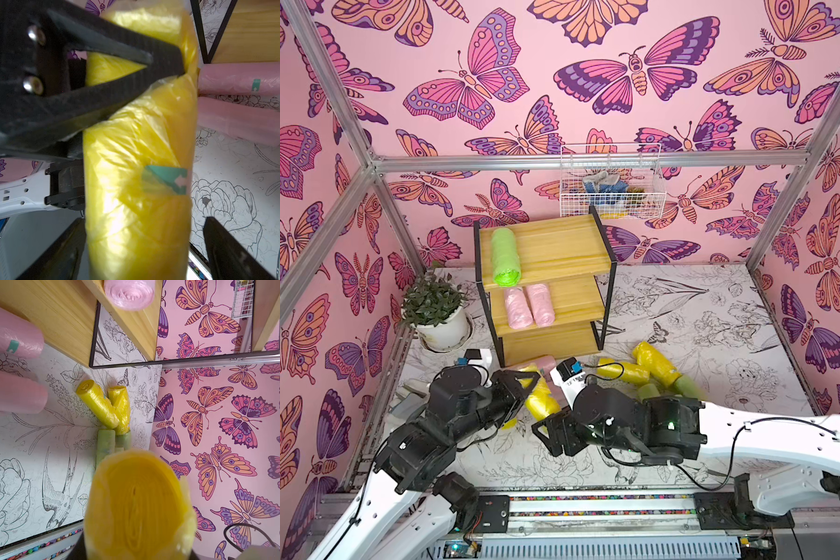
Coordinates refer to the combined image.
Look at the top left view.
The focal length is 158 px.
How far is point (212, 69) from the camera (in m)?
0.30
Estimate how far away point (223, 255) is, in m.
0.07
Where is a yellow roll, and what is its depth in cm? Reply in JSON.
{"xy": [137, 150], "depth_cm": 7.0}
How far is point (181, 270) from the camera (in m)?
0.07
